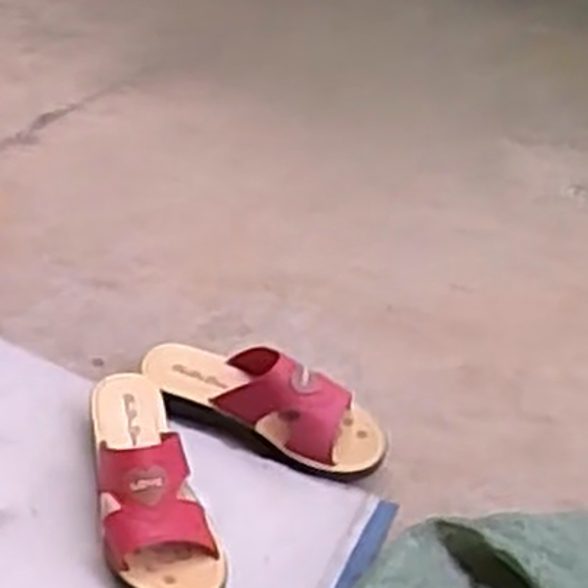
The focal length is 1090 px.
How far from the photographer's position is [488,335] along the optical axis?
45.03 inches

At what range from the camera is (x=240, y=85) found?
1458mm

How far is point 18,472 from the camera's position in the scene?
950mm

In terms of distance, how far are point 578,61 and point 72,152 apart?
0.754m

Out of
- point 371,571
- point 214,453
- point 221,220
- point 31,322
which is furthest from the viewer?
point 221,220

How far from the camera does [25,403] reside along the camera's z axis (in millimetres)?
1005

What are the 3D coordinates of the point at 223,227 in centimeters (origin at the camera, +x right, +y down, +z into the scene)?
(-7.9, -7.4, 122.6)

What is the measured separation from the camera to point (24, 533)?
91.4 cm

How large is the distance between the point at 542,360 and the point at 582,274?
16.0 cm

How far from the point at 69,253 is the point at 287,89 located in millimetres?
445

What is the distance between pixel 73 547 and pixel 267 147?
61.1 cm

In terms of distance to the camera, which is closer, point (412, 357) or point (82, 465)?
point (82, 465)

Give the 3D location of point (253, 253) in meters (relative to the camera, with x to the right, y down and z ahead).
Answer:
(-0.044, -0.044, 1.202)

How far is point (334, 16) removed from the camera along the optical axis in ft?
5.478

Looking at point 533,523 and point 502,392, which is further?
point 502,392

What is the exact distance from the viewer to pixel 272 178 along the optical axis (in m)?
1.299

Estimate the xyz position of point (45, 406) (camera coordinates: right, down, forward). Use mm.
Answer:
(-228, 104, 1002)

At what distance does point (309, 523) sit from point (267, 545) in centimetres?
4.1

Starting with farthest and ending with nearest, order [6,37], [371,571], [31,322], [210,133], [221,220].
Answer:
[6,37] → [210,133] → [221,220] → [31,322] → [371,571]

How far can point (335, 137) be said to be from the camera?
139.4 centimetres

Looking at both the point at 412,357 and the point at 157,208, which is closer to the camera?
the point at 412,357

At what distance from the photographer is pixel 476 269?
1.217 m

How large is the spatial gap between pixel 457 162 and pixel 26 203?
1.720 ft
